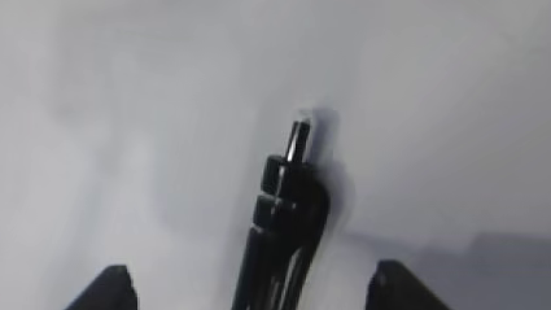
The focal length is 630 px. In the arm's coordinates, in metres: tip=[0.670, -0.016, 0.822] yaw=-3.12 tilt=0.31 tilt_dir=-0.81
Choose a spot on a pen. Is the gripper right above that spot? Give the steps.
Pen: at (292, 204)
Where the gripper would land: (263, 246)
Offset right in the image ≈ 0.006 m
Offset up in the image ≈ 0.010 m
Image right, in the arm's axes = (cos(yaw), sin(yaw)) = (cos(-3.12), sin(-3.12)) = (-1.000, -0.022)
Image up, in the arm's axes = (-sin(yaw), cos(yaw)) = (0.022, -1.000)
Move = offset right · image right + offset up · image up = 0.006 · (-1.000, -0.022) + 0.010 · (0.022, -1.000) = (-0.006, -0.010) m
New position = tip + move = (0.670, -0.016) + (-0.006, -0.010) = (0.664, -0.026) m
Distance to move = √((-0.006)² + (-0.010)²) = 0.012 m
Lined up (within 0.02 m)? 0.012 < 0.02, so yes
